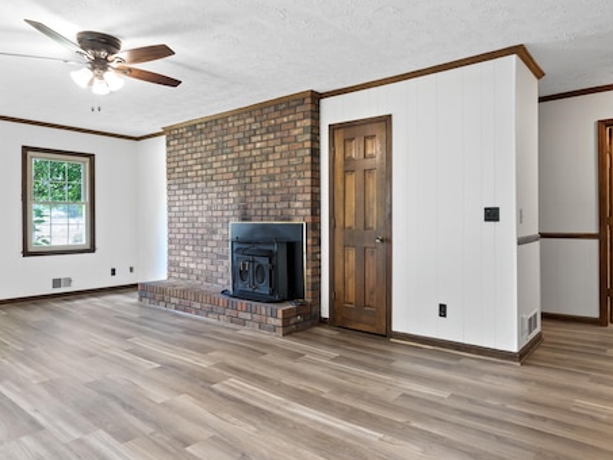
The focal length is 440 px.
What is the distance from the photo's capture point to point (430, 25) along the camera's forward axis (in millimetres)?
2828

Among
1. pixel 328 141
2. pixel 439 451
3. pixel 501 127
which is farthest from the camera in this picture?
pixel 328 141

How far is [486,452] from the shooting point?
209cm

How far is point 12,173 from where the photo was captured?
574cm

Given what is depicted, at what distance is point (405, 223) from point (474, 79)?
1.32m

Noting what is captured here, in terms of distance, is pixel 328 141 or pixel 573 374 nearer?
pixel 573 374

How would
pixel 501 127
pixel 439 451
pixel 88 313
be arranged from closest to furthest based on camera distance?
1. pixel 439 451
2. pixel 501 127
3. pixel 88 313

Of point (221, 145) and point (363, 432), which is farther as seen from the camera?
point (221, 145)

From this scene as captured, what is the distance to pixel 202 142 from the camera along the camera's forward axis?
563cm

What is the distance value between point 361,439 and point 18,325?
4069mm

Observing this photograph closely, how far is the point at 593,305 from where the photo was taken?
4.37m

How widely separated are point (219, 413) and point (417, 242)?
7.03 ft

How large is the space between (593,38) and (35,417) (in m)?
4.32

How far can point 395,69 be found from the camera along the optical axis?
12.1 ft

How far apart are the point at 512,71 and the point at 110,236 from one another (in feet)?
19.4

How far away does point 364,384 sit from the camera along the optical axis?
9.65ft

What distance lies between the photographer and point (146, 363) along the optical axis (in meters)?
3.43

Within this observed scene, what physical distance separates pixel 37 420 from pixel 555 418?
2.83 metres

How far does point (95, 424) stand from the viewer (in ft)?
8.00

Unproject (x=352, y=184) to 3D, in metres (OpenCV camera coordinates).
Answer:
(0.45, -0.45, 4.26)

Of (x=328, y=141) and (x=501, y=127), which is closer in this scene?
(x=501, y=127)

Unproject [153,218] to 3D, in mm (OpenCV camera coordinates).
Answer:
(-2393, -191, 6941)

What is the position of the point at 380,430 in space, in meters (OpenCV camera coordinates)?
(0.39, 1.04, 2.31)
